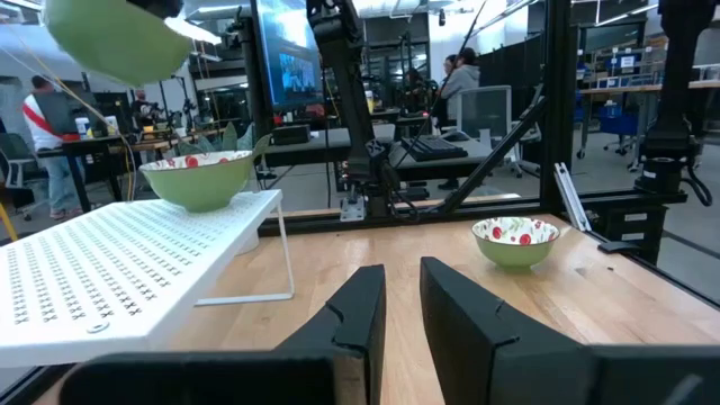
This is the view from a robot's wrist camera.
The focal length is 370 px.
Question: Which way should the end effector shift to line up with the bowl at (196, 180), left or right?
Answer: left

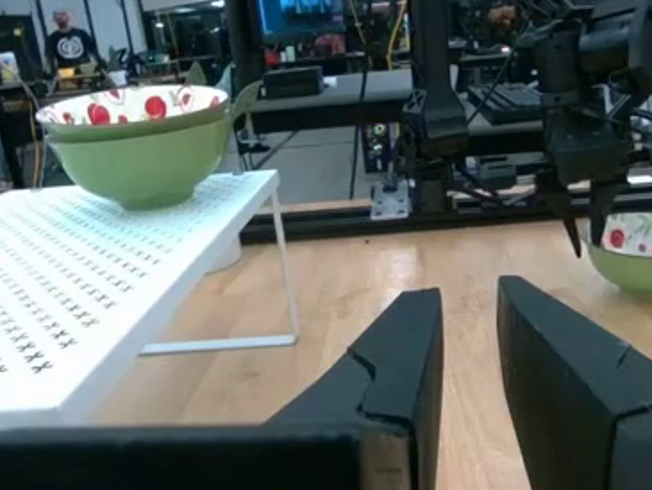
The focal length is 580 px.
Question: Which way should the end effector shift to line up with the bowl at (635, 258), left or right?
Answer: right

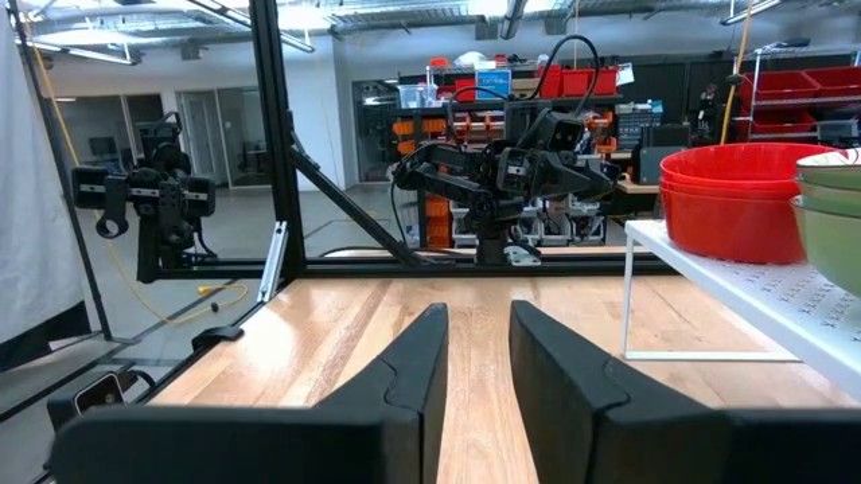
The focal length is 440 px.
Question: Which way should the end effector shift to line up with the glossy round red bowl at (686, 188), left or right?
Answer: right

